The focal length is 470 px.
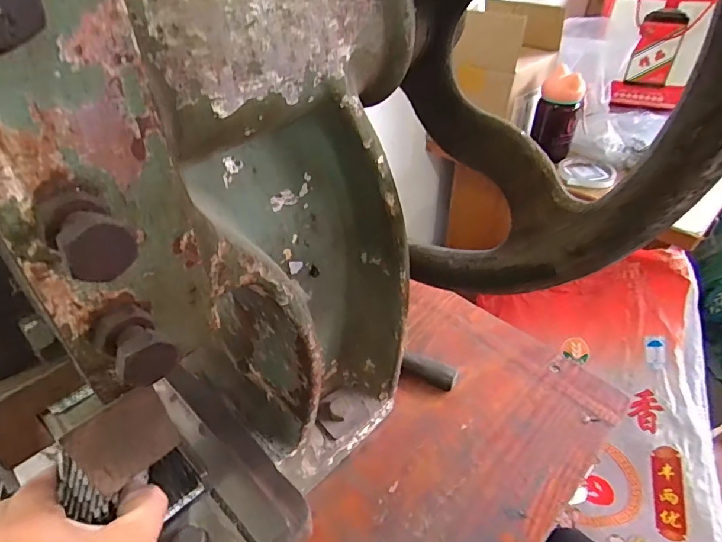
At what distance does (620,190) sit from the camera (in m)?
0.255

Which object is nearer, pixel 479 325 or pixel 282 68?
pixel 282 68

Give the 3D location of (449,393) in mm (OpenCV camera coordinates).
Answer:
(86, 120, 453)

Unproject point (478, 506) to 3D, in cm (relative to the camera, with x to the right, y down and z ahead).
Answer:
(9.3, 18.7, 37.0)

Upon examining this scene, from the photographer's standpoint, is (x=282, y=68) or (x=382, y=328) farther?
(x=382, y=328)

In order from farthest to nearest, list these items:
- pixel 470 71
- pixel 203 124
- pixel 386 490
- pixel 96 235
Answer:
1. pixel 470 71
2. pixel 386 490
3. pixel 203 124
4. pixel 96 235

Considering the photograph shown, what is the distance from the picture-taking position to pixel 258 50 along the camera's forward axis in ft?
0.668

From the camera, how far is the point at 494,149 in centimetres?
30.4

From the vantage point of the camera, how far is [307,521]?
291 millimetres

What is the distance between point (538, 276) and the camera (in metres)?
0.315

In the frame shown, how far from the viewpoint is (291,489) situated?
0.304 m

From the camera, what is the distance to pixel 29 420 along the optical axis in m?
0.200

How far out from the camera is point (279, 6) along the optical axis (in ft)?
0.685

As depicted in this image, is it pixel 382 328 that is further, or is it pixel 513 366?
pixel 513 366

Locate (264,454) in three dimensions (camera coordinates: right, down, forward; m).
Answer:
(-0.067, 0.127, 0.322)

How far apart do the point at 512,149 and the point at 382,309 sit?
165 millimetres

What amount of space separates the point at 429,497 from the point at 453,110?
0.977ft

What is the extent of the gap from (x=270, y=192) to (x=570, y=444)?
13.35 inches

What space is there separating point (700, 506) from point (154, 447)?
770 millimetres

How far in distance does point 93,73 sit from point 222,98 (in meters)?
0.083

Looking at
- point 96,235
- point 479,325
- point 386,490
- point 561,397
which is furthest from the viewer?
point 479,325

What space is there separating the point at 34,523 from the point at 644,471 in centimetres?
76.5

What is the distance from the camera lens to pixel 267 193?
0.941 ft
